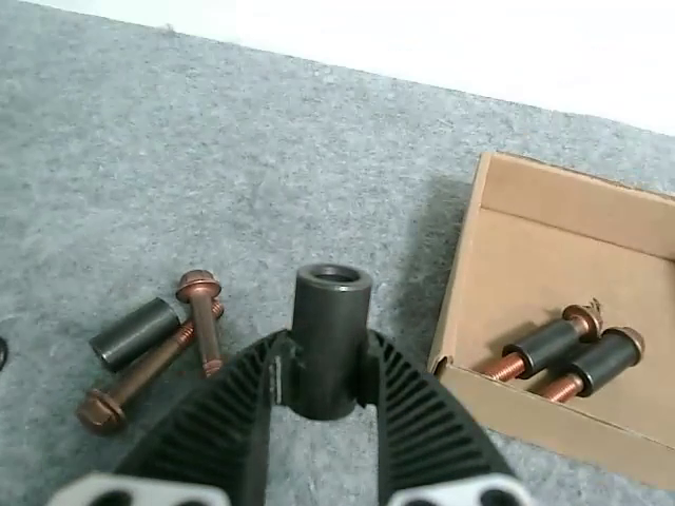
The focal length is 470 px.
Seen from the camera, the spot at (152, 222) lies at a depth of 26.6 cm.
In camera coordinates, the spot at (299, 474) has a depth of 18.3 cm.
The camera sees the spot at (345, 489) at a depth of 18.2 cm.
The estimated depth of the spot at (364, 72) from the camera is 42.1 cm.
